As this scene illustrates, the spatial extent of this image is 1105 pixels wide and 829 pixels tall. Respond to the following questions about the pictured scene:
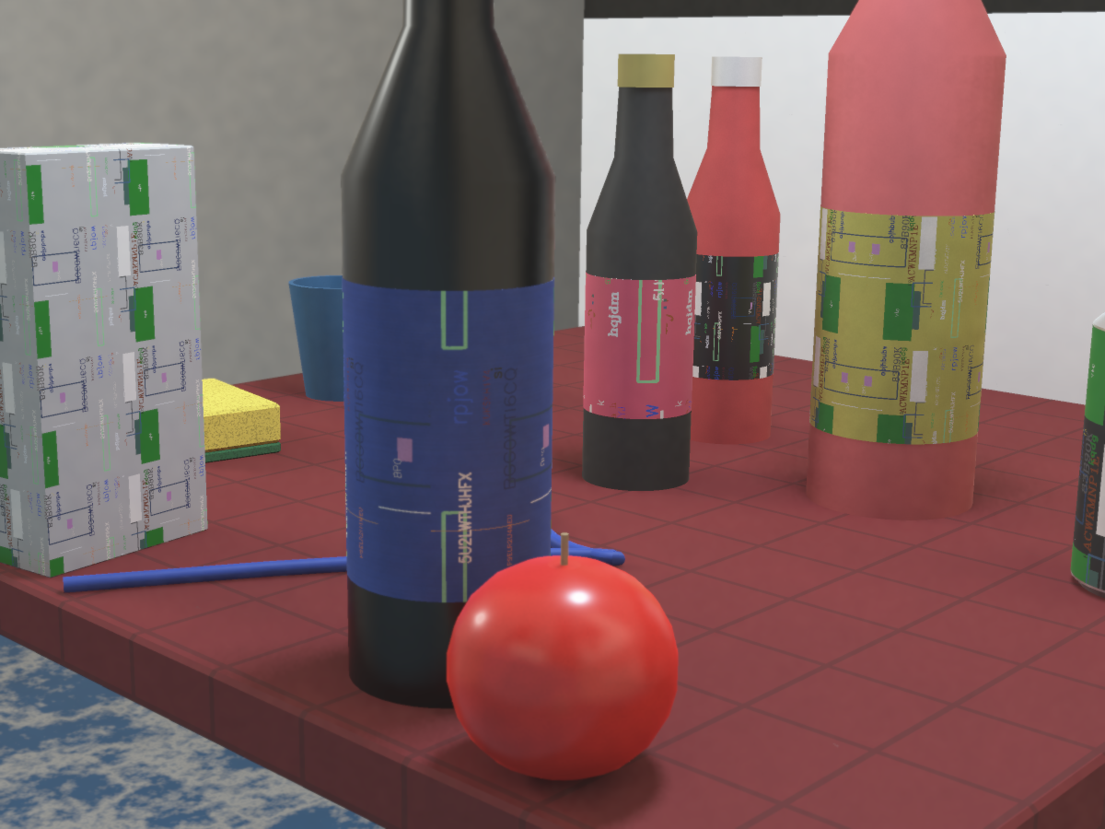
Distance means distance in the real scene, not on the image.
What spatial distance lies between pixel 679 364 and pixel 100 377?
0.305m

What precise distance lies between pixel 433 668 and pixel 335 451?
1.260 feet

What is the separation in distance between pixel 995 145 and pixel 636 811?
43.6 cm

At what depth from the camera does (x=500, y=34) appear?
174.49 inches

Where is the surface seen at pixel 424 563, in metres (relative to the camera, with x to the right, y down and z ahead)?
(-0.045, 0.052, 0.543)

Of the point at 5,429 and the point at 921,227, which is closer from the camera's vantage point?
the point at 5,429

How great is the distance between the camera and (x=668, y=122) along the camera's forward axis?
0.820m

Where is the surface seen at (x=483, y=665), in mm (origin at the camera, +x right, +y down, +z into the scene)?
(-21, 77, 476)

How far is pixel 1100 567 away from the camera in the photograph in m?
0.676

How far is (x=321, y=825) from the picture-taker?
95.46 inches

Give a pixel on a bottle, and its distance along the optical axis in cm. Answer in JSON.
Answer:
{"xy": [734, 265], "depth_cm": 92.7}

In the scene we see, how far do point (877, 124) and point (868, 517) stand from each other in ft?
0.651

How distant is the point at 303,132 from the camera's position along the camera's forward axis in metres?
3.966

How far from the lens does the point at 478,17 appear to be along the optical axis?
1.733 ft

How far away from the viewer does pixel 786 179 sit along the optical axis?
3.994 feet

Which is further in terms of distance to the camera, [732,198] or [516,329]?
[732,198]

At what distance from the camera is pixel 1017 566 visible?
0.724m

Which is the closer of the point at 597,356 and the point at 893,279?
the point at 893,279
